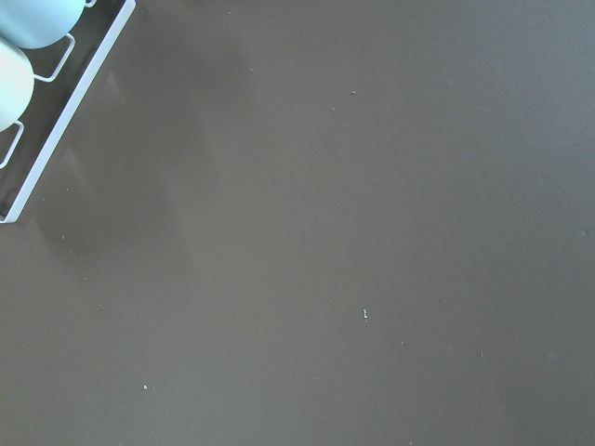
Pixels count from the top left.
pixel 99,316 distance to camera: 383 mm
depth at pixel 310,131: 370 mm
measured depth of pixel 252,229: 375 mm
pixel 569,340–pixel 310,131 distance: 287 mm
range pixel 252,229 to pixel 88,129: 167 mm
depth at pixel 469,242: 370 mm
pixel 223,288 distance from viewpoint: 378 mm
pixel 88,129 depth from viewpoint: 375 mm
